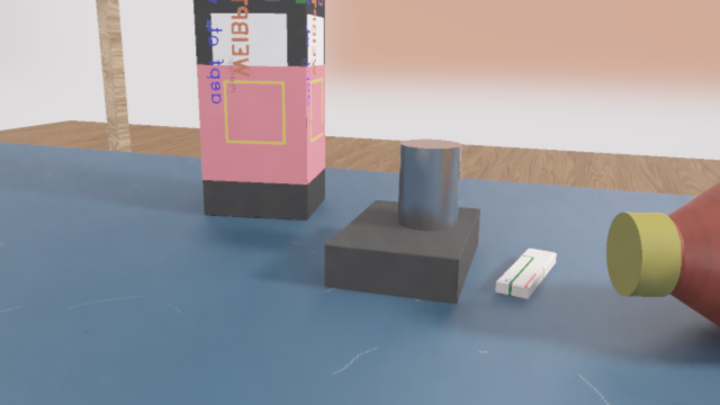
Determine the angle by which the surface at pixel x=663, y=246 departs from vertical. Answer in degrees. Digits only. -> 29
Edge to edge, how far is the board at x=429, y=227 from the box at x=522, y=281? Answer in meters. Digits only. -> 0.014
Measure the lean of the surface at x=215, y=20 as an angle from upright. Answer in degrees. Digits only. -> 0
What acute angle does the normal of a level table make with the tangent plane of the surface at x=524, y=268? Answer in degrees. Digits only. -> 90
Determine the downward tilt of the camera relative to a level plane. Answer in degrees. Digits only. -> 14
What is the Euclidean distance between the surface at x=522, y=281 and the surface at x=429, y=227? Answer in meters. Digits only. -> 0.049
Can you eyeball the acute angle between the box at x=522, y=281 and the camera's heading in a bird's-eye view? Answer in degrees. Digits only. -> 30
